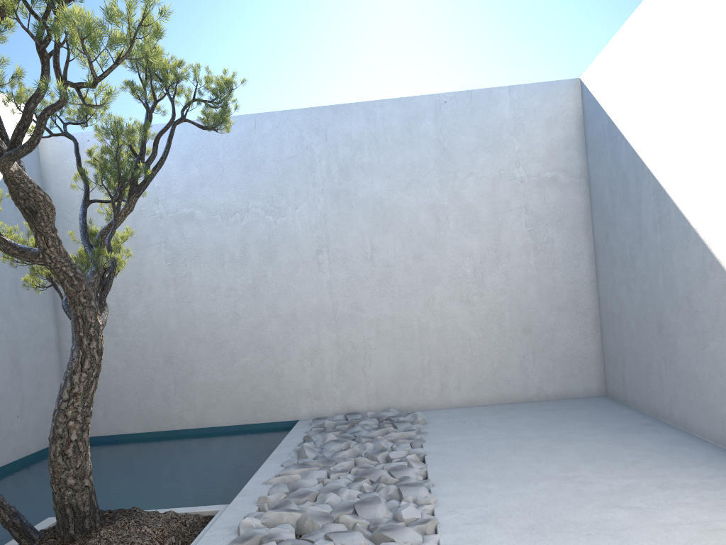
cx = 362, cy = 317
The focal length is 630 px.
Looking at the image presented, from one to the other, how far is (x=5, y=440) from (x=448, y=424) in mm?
3430

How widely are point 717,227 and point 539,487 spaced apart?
5.54ft

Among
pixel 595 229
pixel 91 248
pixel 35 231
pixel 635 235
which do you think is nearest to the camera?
pixel 35 231

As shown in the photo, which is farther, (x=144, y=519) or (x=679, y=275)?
(x=679, y=275)

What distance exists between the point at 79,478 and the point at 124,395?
321cm

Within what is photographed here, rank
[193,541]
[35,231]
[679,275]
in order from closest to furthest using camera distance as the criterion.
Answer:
[35,231]
[193,541]
[679,275]

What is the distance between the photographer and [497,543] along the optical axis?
2.46 metres

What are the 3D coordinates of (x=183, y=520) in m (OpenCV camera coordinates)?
(-0.86, 0.97, 3.02)

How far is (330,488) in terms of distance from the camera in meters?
3.32

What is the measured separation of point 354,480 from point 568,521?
1298 mm

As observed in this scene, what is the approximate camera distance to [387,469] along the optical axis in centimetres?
364

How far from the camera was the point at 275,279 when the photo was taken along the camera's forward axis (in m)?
5.60

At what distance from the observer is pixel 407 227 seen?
552cm

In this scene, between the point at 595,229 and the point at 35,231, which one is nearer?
the point at 35,231

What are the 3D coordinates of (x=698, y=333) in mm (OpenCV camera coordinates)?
(1965, 93, 3670)

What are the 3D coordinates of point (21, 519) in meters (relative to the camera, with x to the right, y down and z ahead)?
(-1.50, 0.88, 2.75)

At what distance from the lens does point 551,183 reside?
5439mm

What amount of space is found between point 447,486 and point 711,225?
2015mm

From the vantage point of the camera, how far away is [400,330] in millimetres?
5548

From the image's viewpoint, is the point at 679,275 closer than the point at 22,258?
No

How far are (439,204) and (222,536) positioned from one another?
3.57 metres

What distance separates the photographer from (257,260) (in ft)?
18.4

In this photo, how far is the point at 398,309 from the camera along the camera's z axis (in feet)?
18.2
